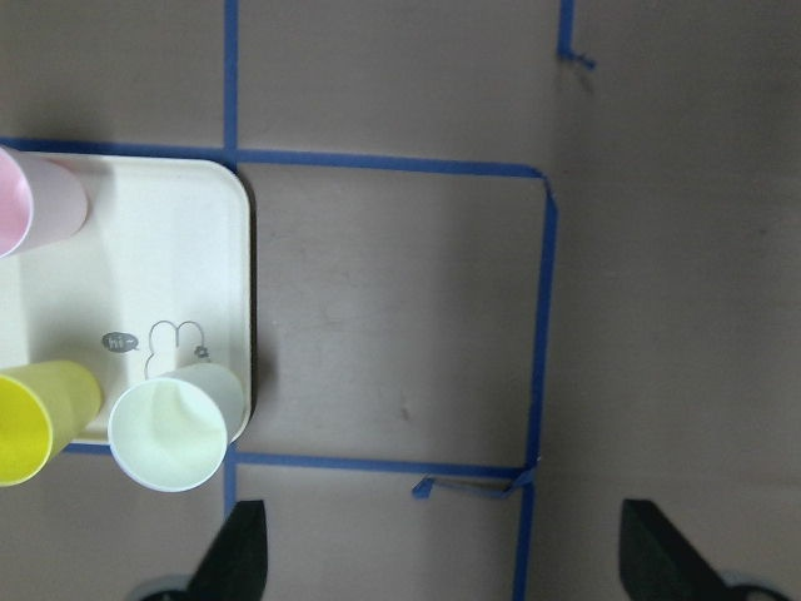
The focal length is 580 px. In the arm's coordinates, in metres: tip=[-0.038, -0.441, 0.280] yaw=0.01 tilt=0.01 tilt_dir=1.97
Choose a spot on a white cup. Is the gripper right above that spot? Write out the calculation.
White cup: at (173, 425)
Spot straight below the gripper: (423, 337)
Offset right in the picture ≈ -0.190 m
Offset up in the picture ≈ -0.058 m
Picture right, in the arm's axes = (cos(yaw), sin(yaw)) = (cos(0.01), sin(0.01)) = (1.000, 0.010)
Picture up, in the arm's axes = (-sin(yaw), cos(yaw)) = (-0.010, 1.000)
Move = offset right * picture right + offset up * picture up = -0.190 * (1.000, 0.010) + (-0.058) * (-0.010, 1.000) = (-0.189, -0.060) m
New position = tip + move = (-0.038, -0.441) + (-0.189, -0.060) = (-0.227, -0.501) m
Length of the move = sqrt((-0.189)^2 + (-0.060)^2) = 0.198 m
Lined up (within 0.02 m)? 0.198 >= 0.02, so no
